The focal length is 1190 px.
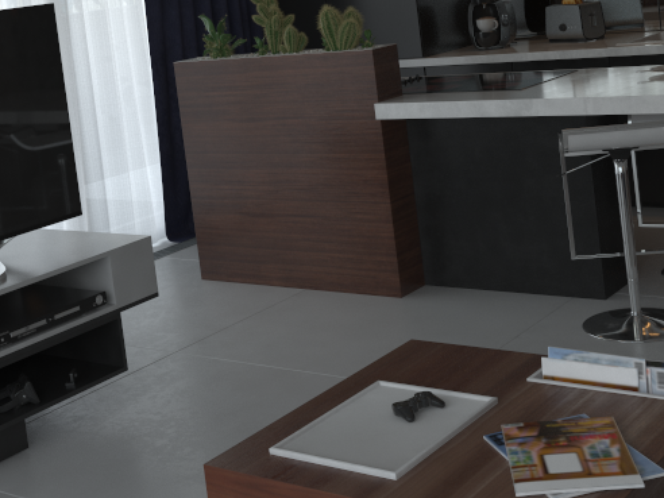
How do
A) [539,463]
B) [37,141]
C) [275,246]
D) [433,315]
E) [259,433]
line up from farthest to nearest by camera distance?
[275,246] > [433,315] > [37,141] > [259,433] > [539,463]

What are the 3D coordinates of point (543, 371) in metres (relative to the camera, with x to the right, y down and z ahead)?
(0.46, 0.26, 2.76)

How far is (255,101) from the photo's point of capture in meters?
4.86

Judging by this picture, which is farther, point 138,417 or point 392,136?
point 392,136

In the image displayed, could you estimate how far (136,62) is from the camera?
5907mm

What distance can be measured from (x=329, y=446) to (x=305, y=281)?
2465 millimetres

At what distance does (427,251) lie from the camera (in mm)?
4783

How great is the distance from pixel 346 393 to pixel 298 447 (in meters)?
0.30

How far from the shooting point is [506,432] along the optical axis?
2460 millimetres

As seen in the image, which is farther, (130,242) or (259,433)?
(130,242)

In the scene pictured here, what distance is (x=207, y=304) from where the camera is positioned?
4.91 meters

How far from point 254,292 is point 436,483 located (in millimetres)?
2763

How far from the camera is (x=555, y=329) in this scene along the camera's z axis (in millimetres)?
4141

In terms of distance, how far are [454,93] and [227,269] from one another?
1.32m

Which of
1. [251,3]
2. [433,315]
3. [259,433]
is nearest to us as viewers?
[259,433]

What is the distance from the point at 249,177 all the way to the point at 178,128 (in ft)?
4.08

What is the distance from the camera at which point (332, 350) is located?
165 inches

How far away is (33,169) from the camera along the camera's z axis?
12.2ft

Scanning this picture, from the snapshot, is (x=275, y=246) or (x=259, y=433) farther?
(x=275, y=246)

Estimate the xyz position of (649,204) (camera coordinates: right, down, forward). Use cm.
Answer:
(147, -22, 568)

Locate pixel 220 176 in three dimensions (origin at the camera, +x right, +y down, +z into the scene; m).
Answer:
(-0.47, -0.31, 5.08)

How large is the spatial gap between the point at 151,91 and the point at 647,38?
2.45 m

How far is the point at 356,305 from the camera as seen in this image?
15.3 ft
